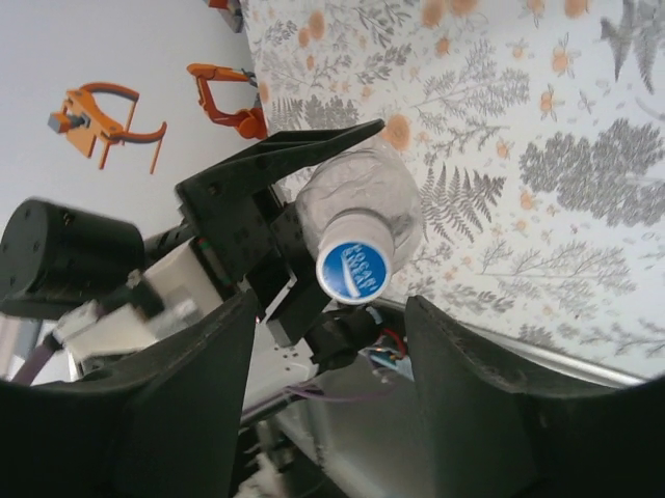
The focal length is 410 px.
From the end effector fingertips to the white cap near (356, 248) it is 21 mm.
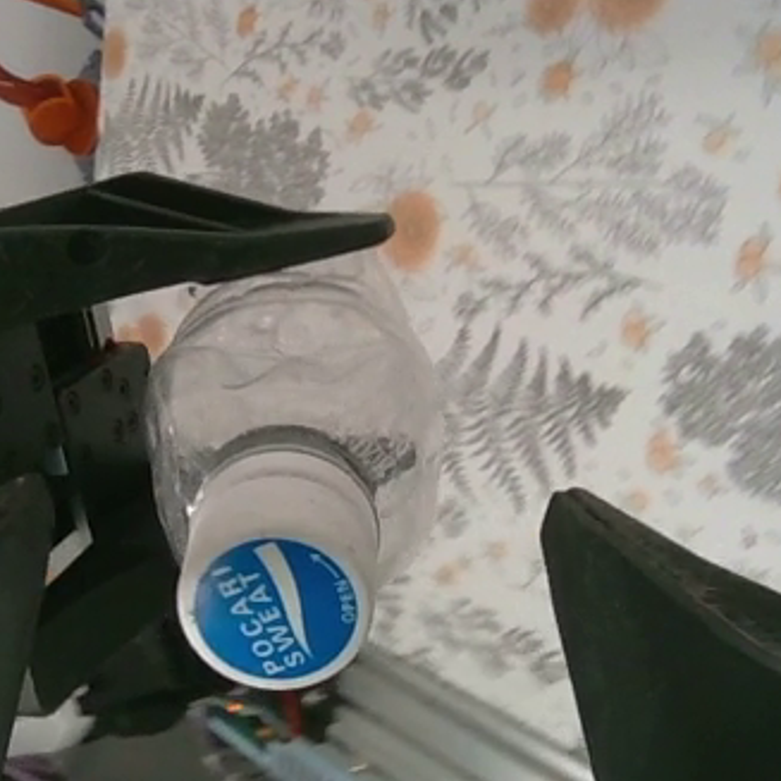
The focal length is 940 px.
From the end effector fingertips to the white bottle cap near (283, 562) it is 16 mm.
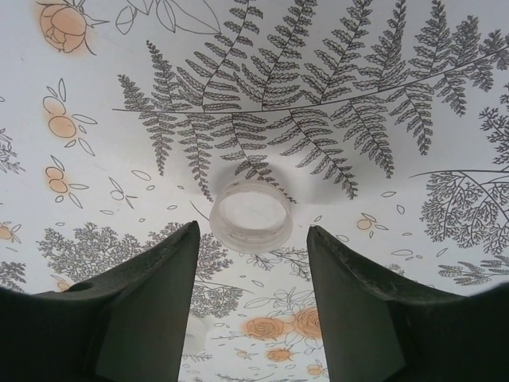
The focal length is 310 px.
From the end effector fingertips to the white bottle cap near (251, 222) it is 21 mm.
